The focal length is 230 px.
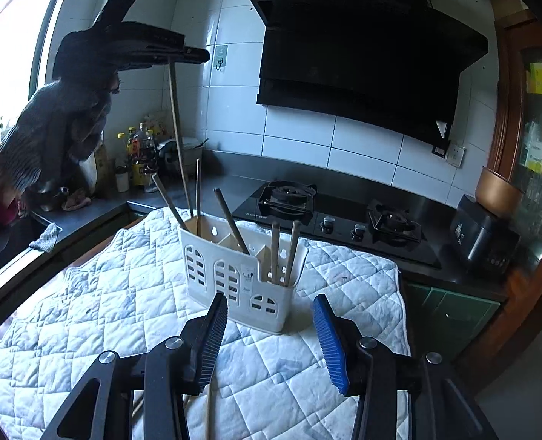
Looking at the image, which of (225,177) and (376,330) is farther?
(225,177)

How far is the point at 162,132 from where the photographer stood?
1.14 meters

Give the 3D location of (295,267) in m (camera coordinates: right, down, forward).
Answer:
(0.036, 0.068, 0.328)

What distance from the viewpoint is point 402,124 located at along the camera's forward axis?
828mm

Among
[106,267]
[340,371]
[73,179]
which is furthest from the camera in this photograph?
[73,179]

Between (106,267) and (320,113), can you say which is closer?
(106,267)

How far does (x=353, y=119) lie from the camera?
3.091ft

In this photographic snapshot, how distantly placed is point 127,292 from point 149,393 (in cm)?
41.3

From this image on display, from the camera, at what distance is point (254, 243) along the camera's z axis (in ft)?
1.18

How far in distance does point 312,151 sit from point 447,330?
0.97 meters

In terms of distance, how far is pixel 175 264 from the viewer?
47.0 cm

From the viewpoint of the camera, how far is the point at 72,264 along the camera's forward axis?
0.41 m

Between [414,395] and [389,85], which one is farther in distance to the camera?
[389,85]

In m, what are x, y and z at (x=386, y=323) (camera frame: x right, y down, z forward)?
(0.225, 0.195, 0.376)

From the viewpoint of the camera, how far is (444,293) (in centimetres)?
57.1

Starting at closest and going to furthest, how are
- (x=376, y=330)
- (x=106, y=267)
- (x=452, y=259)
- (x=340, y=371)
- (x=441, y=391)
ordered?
(x=441, y=391) → (x=340, y=371) → (x=376, y=330) → (x=106, y=267) → (x=452, y=259)

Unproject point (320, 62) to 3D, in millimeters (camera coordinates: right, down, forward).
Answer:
(208, -669, 797)

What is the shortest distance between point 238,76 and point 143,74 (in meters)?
0.52

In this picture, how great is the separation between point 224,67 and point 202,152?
0.48 metres

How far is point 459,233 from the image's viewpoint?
0.68 metres

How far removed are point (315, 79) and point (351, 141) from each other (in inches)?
12.90

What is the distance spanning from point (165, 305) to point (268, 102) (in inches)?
36.32

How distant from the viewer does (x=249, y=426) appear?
19.9cm
